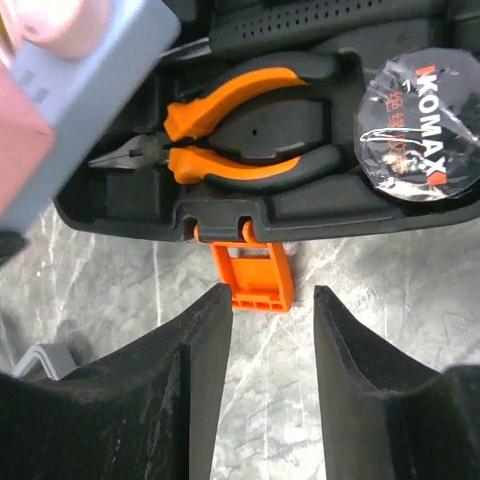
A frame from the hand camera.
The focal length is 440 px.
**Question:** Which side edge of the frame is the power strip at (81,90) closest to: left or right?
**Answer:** Left.

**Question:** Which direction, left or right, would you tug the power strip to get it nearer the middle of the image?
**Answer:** Right.

